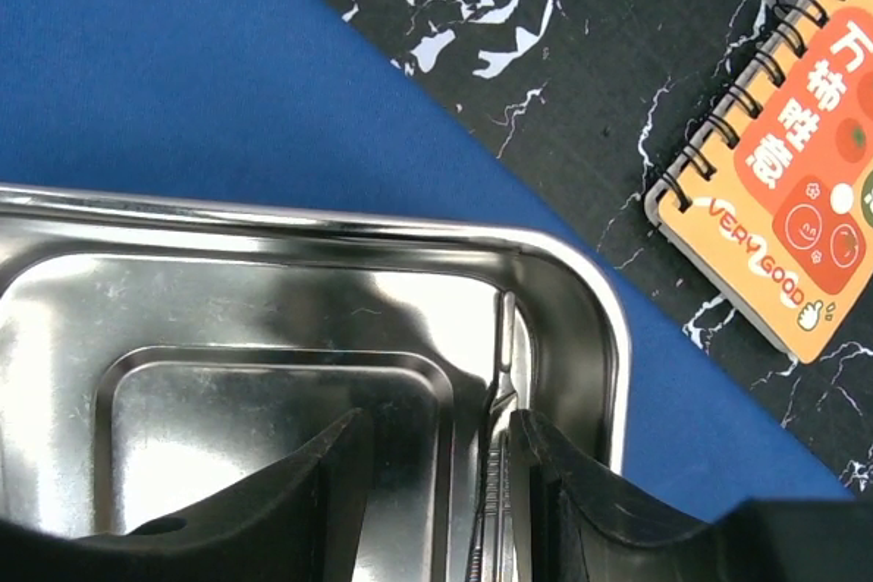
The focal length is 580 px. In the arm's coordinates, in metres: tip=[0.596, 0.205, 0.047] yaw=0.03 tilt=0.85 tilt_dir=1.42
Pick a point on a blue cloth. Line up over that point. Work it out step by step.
Blue cloth: at (210, 98)
Where the gripper would land: (426, 408)
Gap right in the picture: about -0.057 m
Gap up in the picture: about 0.082 m
Picture right, in the arm's axes = (cos(yaw), sin(yaw)) = (cos(0.03), sin(0.03)) = (1.000, 0.030)
Picture up, in the arm's axes = (-sin(yaw), cos(yaw)) = (-0.030, 1.000)
Move = gap right * picture right + gap up * picture up = -0.057 * (1.000, 0.030) + 0.082 * (-0.030, 1.000) = (-0.059, 0.080) m
Target = tip + move = (0.596, 0.205) + (-0.059, 0.080) = (0.537, 0.285) m
Distance to move = sqrt((-0.059)^2 + 0.080^2) = 0.099 m
Lined up to begin with (within 0.02 m)? 0.099 >= 0.02, so no
